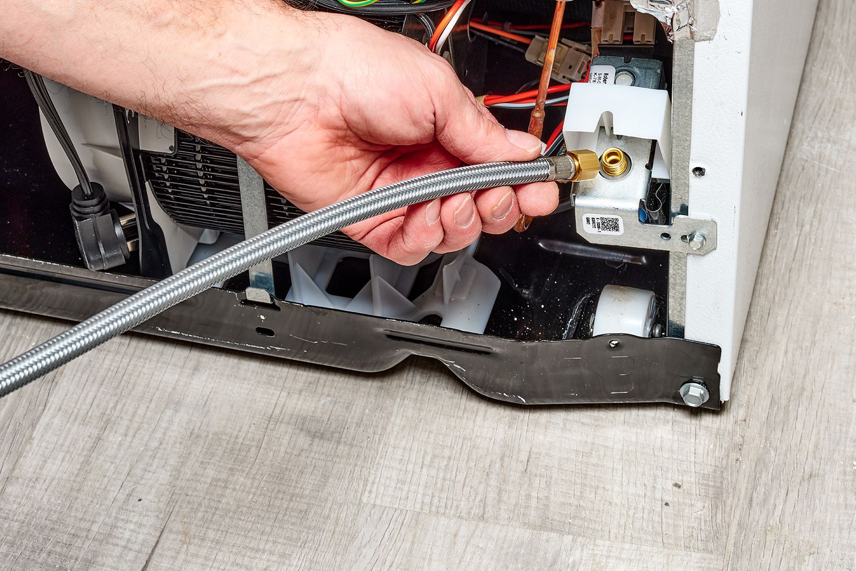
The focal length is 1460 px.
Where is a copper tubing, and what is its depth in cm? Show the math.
Position in the image: (542, 91)
Edges: (519, 231), (559, 0)
Apparent span = √((559 - 519)² + (231 - 0)²) = 234 px
True span ≈ 11.5 cm
Depth = focal length · true span / apparent span = 1460 · 11.5 / 234 = 71.8 cm
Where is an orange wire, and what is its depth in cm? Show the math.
Position in the image: (535, 26)
Edges: (486, 22), (587, 26)
Apparent span = √((587 - 486)² + (26 - 22)²) = 101 px
True span ≈ 5.8 cm
Depth = focal length · true span / apparent span = 1460 · 5.8 / 101 = 83.8 cm
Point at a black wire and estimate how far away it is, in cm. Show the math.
Position in the image: (57, 127)
Edges: (25, 70), (92, 196)
Apparent span = √((92 - 25)² + (196 - 70)²) = 143 px
True span ≈ 7.2 cm
Depth = focal length · true span / apparent span = 1460 · 7.2 / 143 = 73.5 cm
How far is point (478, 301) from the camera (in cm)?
77.7
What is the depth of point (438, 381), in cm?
76.5
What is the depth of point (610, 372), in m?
0.729
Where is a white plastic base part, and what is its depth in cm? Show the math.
Position in the image: (393, 288)
Edges: (290, 276), (496, 297)
Apparent span = √((496 - 290)² + (297 - 276)²) = 207 px
True span ≈ 11.1 cm
Depth = focal length · true span / apparent span = 1460 · 11.1 / 207 = 78.3 cm
